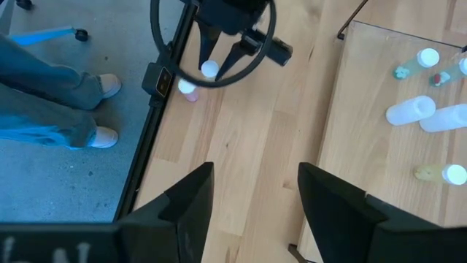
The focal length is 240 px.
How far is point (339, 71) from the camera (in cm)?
40.1
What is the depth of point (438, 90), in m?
0.40
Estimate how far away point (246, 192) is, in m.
0.41
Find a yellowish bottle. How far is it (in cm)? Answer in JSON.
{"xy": [449, 174], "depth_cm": 31.3}
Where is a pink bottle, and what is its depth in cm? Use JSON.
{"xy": [187, 88], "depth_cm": 37.6}
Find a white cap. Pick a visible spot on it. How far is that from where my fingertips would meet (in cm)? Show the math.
Where the fingertips would meet: at (256, 170), depth ≈ 10.9 cm
White cap: at (428, 55), depth ≈ 33.9 cm
Forward = object depth - fingertip depth = 33.9 - 10.9 = 23.0 cm
Right of the fingertips ≈ 27.2 cm
Down from the fingertips ≈ -12.7 cm
Distance = √(forward² + right² + down²) = √(23.0² + 27.2² + (-12.7)²) = 37.8 cm
